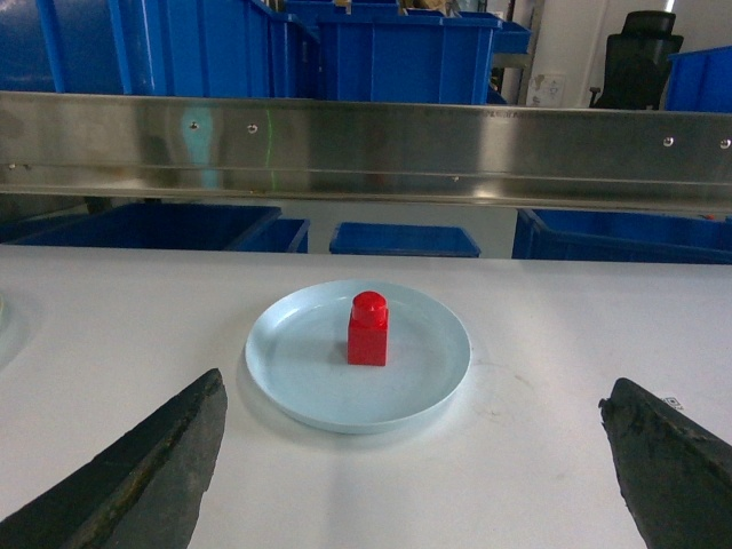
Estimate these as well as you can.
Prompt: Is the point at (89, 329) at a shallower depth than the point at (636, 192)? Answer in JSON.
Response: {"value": true}

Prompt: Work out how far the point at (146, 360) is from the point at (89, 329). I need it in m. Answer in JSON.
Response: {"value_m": 0.079}

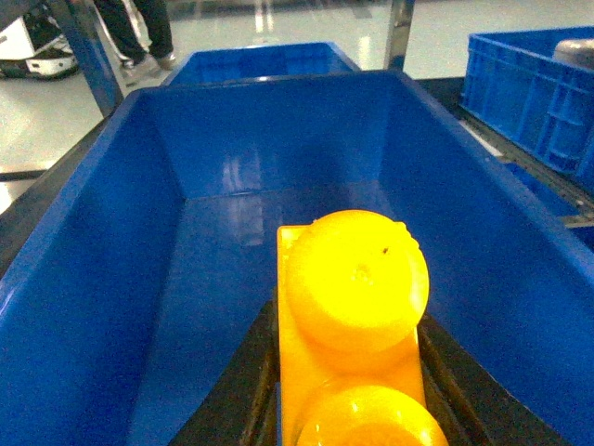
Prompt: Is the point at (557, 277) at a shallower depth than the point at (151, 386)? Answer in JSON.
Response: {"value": true}

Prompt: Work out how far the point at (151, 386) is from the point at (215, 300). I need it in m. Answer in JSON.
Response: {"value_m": 0.111}

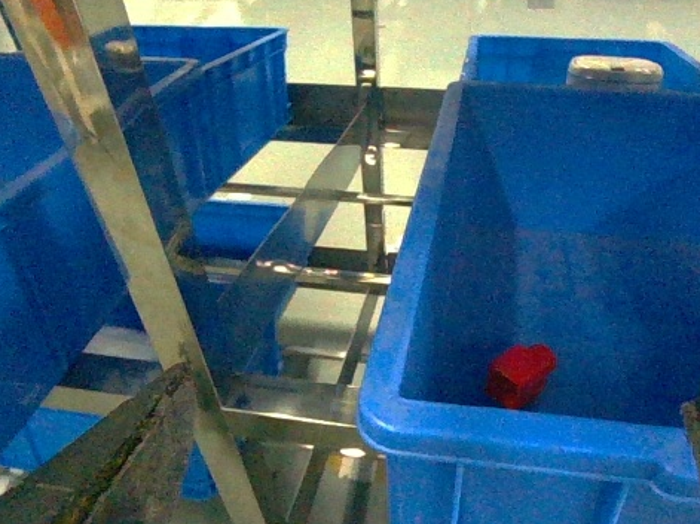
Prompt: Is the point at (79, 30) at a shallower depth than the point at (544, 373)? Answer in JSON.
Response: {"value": true}

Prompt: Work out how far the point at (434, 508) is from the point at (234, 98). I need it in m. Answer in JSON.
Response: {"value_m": 0.722}

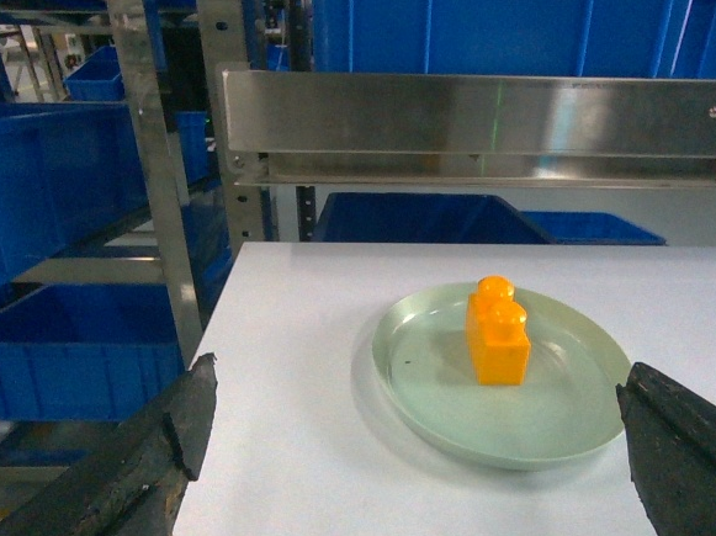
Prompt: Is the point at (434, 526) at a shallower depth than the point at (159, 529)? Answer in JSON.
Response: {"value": false}

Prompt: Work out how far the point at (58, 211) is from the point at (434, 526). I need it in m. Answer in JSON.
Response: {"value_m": 0.604}

